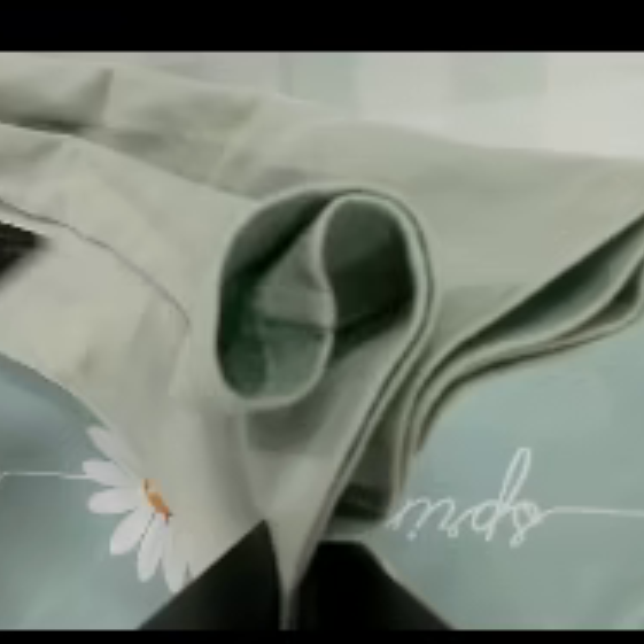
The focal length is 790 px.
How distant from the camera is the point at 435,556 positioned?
0.36 m

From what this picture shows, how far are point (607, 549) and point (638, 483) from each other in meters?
0.03

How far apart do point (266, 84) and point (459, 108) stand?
0.307 feet

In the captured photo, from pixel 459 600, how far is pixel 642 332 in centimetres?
14.4

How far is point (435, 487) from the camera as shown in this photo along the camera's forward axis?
36.3cm

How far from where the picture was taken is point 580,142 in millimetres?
334

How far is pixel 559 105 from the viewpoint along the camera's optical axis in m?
0.34

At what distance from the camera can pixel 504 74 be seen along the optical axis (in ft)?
1.12

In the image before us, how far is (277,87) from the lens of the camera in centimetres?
38.1

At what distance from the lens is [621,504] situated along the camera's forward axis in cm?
33.9

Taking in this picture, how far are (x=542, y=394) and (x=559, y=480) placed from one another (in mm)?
38

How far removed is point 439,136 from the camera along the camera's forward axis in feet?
1.16

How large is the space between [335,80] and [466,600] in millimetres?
246

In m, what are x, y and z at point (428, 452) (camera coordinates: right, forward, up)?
(0.049, 0.365, -0.061)

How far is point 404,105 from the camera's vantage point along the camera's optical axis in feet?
1.18

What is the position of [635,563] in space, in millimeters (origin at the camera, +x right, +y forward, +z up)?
(134, 337, -103)

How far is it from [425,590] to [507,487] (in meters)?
0.06

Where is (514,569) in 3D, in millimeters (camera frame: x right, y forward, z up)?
(87, 352, -112)
